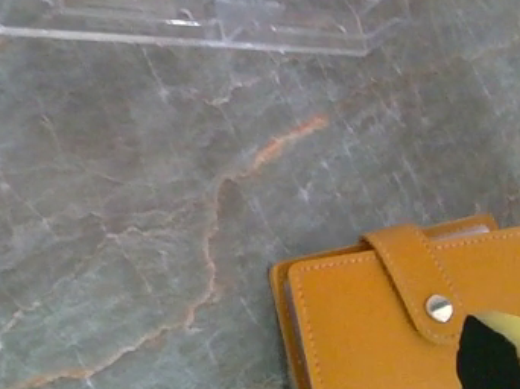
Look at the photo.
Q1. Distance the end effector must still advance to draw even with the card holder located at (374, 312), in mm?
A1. 104 mm

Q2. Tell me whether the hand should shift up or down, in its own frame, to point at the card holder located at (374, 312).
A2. down

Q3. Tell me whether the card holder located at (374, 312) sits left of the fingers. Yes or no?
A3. no

